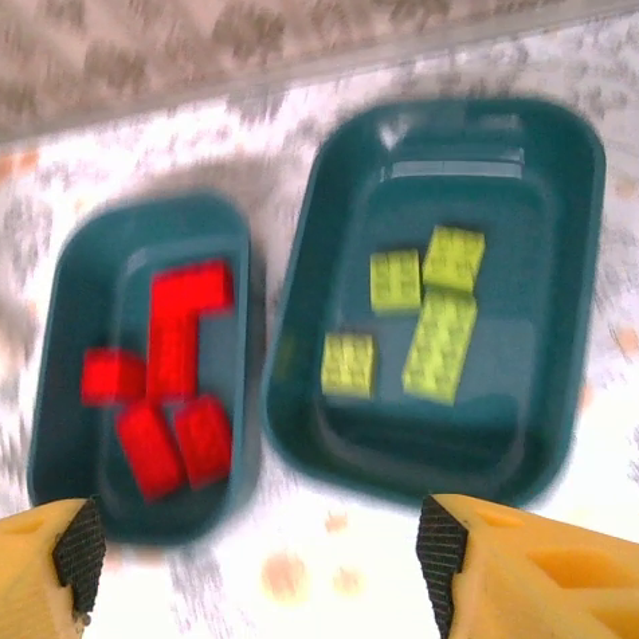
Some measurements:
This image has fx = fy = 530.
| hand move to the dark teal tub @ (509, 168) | 6.7 in right, then 0.7 in up, then 11.1 in forward |
